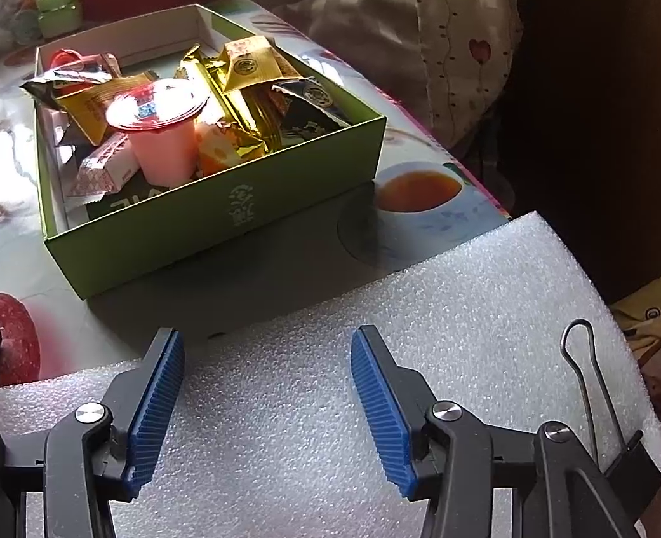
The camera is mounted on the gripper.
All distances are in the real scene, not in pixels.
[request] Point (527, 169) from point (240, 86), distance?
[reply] Approximately 0.754 metres
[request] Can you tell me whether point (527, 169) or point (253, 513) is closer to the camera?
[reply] Point (253, 513)
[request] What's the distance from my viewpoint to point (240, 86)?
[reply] Approximately 0.164 metres
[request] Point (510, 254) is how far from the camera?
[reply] Approximately 0.158 metres
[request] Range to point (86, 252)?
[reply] Approximately 0.117 metres
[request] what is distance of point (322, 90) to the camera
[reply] Approximately 0.164 metres
